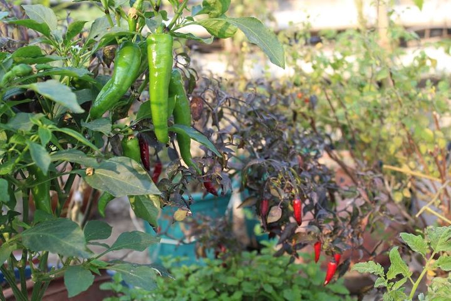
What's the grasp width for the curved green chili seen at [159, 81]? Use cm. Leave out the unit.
2.2
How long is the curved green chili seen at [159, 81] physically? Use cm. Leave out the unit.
12.4
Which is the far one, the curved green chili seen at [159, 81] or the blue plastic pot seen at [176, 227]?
blue plastic pot
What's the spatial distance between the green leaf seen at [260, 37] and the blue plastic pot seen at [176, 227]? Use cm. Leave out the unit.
126.1
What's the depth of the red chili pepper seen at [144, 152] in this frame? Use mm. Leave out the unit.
1058
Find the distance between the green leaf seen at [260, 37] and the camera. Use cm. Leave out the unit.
94.8
